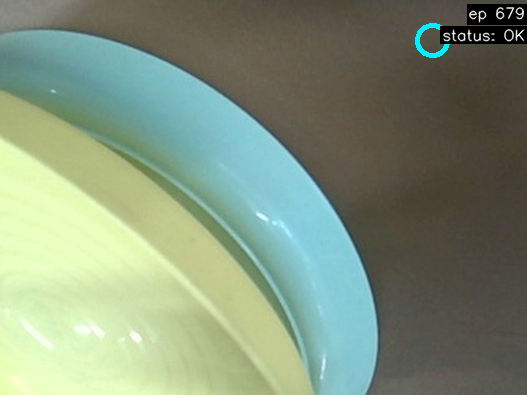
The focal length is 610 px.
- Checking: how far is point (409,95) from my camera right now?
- about 5.8 in
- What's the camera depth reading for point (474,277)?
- about 6.4 in
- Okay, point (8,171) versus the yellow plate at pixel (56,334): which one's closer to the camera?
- point (8,171)
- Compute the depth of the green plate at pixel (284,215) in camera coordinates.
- about 6.7 in
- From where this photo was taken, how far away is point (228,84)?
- about 6.6 in
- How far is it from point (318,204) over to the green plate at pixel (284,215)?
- about 0.4 in
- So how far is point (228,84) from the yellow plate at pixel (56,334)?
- about 3.6 in
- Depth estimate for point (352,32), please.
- about 5.7 in
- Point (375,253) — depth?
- about 6.9 in
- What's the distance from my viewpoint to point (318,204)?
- about 6.8 in
